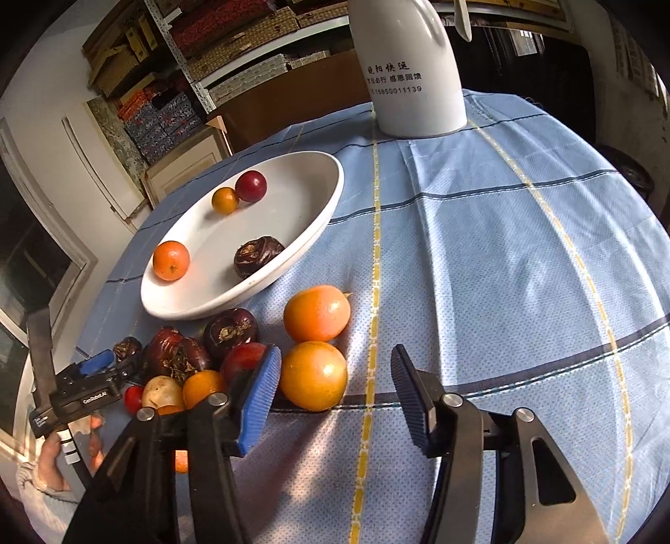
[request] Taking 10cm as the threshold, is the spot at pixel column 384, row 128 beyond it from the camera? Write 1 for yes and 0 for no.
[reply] 1
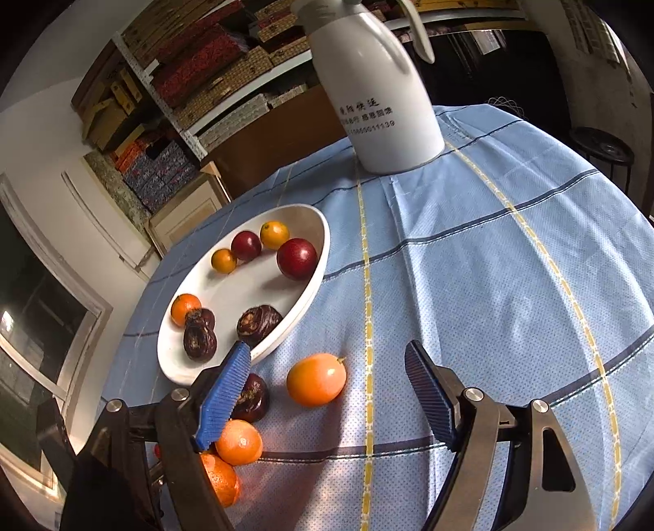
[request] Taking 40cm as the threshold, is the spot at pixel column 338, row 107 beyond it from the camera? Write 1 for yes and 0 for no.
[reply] 0
